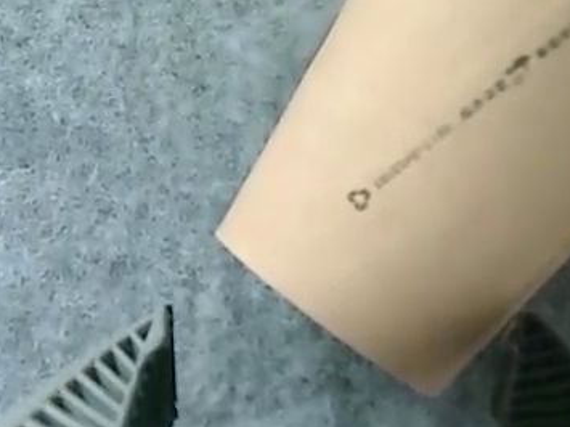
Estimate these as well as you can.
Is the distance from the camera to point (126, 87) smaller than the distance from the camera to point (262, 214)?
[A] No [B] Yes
[A] No
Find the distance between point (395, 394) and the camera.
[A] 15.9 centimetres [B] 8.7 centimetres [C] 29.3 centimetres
[A] 15.9 centimetres
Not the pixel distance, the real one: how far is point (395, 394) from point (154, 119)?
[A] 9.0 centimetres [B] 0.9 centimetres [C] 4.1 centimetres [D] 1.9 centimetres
[A] 9.0 centimetres
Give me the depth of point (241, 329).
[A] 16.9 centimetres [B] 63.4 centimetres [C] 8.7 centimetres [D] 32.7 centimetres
[A] 16.9 centimetres
